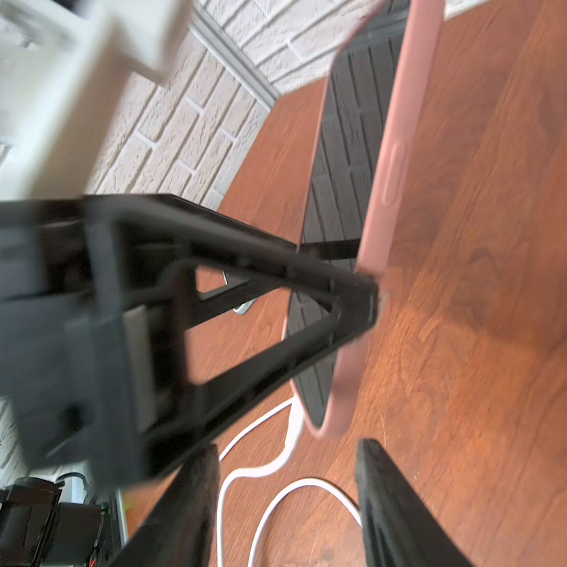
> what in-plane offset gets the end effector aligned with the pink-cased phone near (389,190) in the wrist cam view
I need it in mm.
right: 31 mm; up: 66 mm
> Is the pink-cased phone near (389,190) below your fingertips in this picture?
no
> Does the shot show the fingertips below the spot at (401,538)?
no
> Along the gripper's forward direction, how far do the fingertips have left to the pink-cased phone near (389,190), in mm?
42 mm
